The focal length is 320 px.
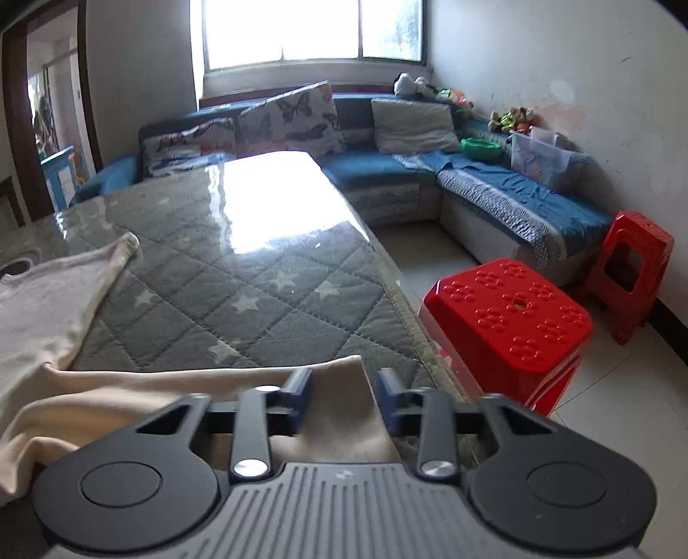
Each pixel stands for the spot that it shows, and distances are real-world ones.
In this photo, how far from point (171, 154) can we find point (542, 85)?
230.6cm

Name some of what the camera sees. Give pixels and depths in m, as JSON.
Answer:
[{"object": "sleeve cuff", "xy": [340, 413], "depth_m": 0.141}, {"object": "red stool", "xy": [508, 323], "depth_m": 0.495}]

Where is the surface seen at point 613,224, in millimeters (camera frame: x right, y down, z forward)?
(1123, -312, 955)

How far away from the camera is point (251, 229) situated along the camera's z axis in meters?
0.330

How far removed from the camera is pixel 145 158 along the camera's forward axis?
60.06 inches

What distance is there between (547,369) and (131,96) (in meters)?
2.459

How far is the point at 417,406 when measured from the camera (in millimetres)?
99

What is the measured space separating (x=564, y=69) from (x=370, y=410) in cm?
213.3

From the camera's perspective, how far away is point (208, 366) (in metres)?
0.187

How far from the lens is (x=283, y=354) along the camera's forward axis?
19.6cm

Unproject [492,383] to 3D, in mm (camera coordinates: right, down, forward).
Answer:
(244, 139, 474)

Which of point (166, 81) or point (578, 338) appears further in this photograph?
point (166, 81)

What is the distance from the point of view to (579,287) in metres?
1.228

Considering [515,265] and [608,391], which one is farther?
[608,391]

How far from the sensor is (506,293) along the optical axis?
21.92 inches

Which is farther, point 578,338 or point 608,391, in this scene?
point 608,391

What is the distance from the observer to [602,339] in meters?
1.082

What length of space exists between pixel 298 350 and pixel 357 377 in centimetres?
6.2
